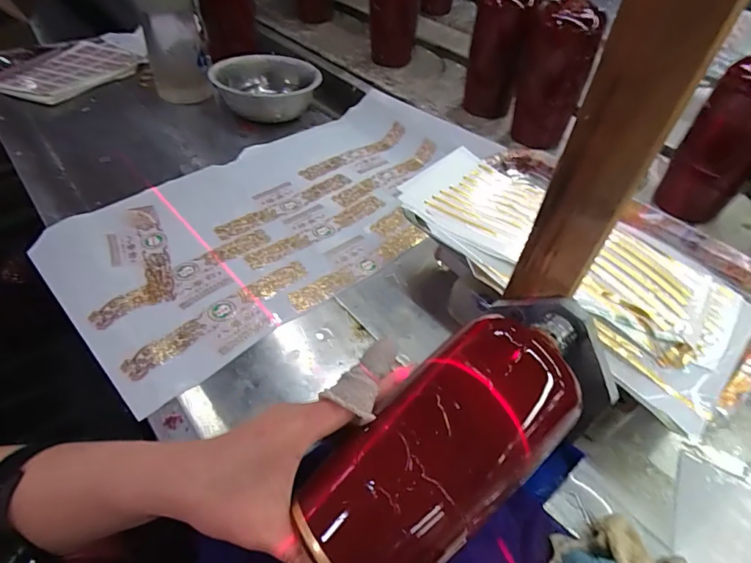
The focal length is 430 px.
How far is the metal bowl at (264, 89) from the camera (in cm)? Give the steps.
Opposite edges: (208, 79), (322, 79)
Actual size ≈ 17.2 cm
Size in pixels = 322 - 208 = 114 px
Distance from the camera = focal length × actual size / size in pixels = 430 × 17.2 / 114 = 64.9 cm
